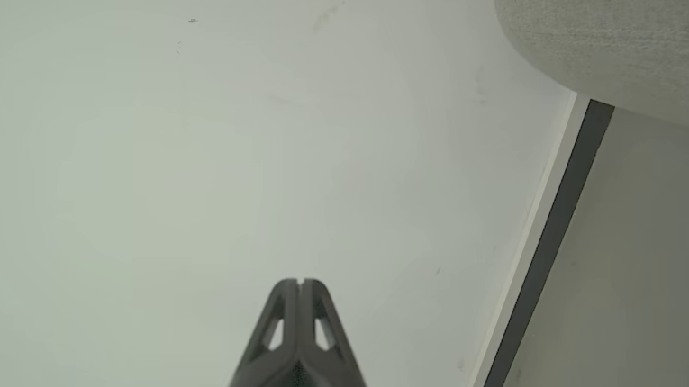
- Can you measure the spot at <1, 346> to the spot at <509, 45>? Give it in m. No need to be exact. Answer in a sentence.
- The segment joining the spot at <1, 346> and the spot at <509, 45> has a length of 0.92 m.
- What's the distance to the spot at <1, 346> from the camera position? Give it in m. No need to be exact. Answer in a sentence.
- The distance between the lens and the spot at <1, 346> is 0.66 m.
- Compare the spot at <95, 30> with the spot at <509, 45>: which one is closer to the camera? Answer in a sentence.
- Depth-wise, of the spot at <95, 30> and the spot at <509, 45>, the nearer is the spot at <95, 30>.
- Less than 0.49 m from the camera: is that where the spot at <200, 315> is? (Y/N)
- N.
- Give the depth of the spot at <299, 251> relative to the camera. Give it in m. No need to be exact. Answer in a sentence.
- The camera sees the spot at <299, 251> at a depth of 0.68 m.
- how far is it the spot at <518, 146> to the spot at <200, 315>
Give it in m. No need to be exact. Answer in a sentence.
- The distance of the spot at <518, 146> from the spot at <200, 315> is about 0.56 m.
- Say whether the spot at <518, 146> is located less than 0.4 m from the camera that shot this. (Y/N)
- N.
